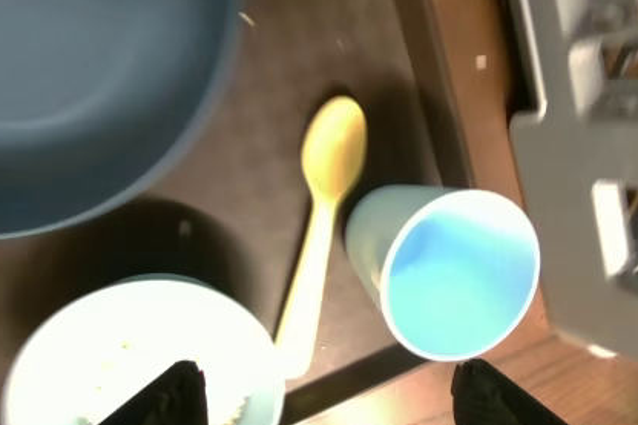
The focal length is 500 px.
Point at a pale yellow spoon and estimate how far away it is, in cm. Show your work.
Position in the image: (333, 149)
Edge pixels: (296, 377), (342, 97)
Apparent size = √((342 - 296)² + (377 - 97)²) = 284 px
True size ≈ 15.9 cm
Distance = focal length × true size / apparent size = 500 × 15.9 / 284 = 28.0 cm
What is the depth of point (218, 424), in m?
0.269
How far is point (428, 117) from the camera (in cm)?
28.4
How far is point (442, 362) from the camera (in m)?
0.324
